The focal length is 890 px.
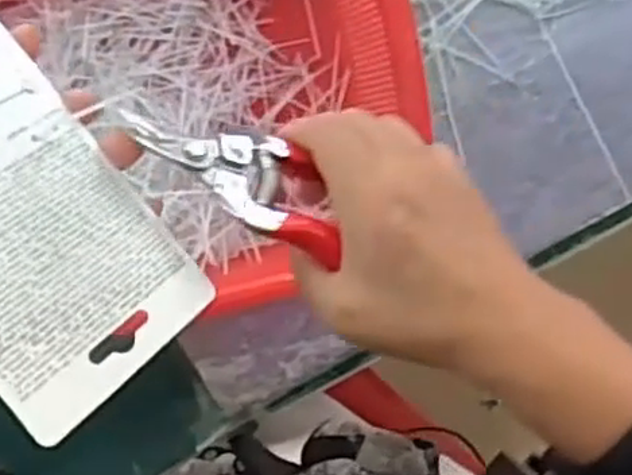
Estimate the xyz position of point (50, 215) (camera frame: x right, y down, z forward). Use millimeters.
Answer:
(-104, -9, 343)

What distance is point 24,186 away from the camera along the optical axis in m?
0.34

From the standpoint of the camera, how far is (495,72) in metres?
0.66

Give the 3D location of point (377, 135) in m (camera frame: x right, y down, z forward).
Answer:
(0.026, -0.046, 0.392)

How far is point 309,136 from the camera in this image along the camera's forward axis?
0.39m

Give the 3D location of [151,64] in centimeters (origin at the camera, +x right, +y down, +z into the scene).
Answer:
(-10.9, -11.5, 57.5)

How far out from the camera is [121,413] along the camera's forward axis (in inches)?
23.74

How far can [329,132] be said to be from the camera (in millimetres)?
385

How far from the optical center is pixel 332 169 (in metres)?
0.37

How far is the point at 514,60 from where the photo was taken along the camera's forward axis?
2.160 ft

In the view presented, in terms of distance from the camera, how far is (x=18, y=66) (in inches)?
14.09

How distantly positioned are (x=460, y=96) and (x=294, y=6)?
0.14 m

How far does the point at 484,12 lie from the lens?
64.7cm
